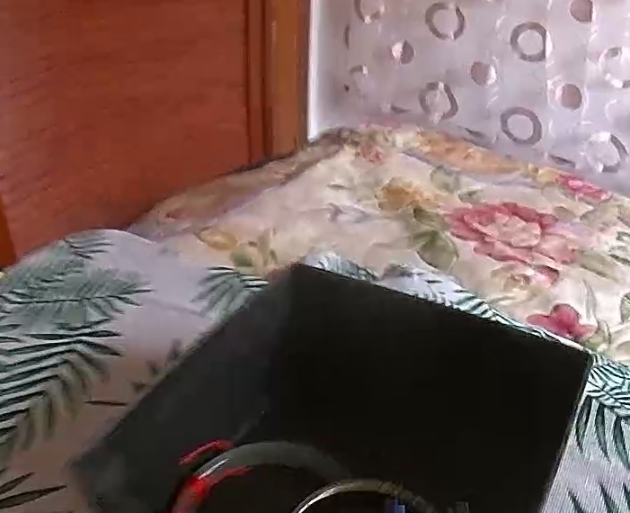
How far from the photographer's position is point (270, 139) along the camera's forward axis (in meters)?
1.408

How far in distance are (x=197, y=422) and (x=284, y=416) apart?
4.4 centimetres

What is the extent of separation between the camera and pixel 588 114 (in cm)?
173.2

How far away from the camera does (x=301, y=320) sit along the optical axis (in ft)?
0.770

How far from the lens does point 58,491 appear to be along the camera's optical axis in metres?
0.207

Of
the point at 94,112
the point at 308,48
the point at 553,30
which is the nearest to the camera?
the point at 94,112

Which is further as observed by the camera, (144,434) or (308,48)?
(308,48)

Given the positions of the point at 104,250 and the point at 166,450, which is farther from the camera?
the point at 104,250

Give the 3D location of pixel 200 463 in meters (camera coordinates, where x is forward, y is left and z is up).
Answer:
(0.196, 0.045, -0.075)

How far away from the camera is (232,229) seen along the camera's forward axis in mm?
925

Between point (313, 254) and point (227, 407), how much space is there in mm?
709

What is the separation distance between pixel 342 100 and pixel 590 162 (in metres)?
1.025

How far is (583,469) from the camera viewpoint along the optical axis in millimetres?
196

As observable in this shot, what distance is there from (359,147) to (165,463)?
1.170m

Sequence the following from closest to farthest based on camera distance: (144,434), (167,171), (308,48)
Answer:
(144,434) < (167,171) < (308,48)

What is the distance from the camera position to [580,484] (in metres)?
0.189

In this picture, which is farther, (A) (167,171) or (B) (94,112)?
(A) (167,171)

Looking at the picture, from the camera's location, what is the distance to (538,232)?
39.83 inches

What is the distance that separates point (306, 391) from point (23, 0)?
873 mm

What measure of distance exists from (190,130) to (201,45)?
0.188m

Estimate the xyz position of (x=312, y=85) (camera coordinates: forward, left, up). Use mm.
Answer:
(2334, 34, 741)

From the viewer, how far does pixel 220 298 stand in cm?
32.4

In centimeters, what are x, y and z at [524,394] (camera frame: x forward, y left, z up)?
(18.6, -7.6, -4.9)
